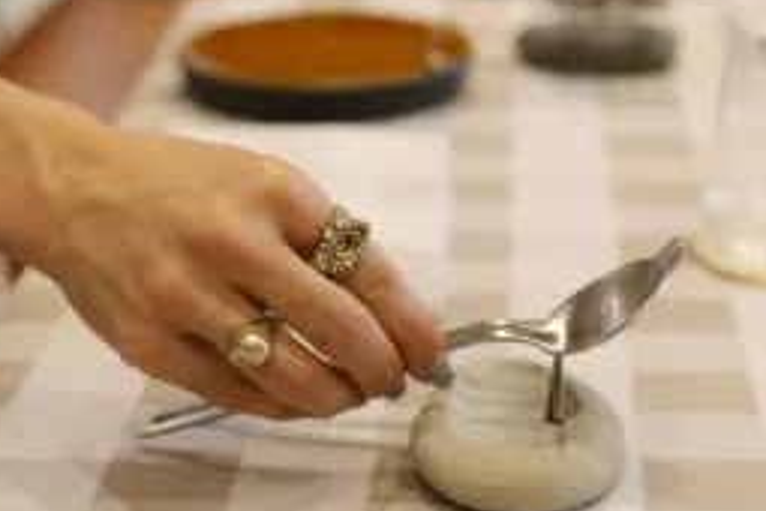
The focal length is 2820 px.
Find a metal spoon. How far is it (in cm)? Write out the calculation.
Position in the image: (548, 335)
Edge pixels: (139, 437), (680, 263)
Span in the image = √((680 − 139)² + (437 − 263)²) = 568 px
Real span ≈ 18.5 cm
Depth = focal length × real span / span in the image = 2820 × 18.5 / 568 = 91.8 cm
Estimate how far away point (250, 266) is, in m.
0.860
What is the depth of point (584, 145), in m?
1.190
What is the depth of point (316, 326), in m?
0.867
